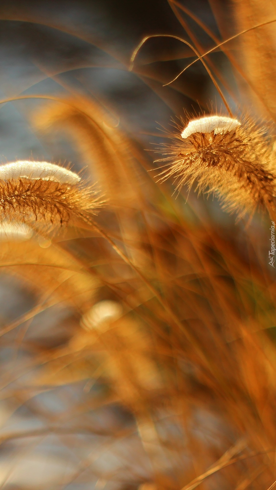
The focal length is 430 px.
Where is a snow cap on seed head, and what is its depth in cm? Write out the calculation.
Position in the image: (210, 125)
Edges: (182, 131), (239, 122)
Apparent size = sqrt((239 - 182)^2 + (131 - 122)^2) = 58 px
Real size ≈ 2.1 cm
Depth = focal length * real size / apparent size = 430 * 2.1 / 58 = 15.6 cm
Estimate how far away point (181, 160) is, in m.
0.177
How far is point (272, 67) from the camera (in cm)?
22.0
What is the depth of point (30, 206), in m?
0.192
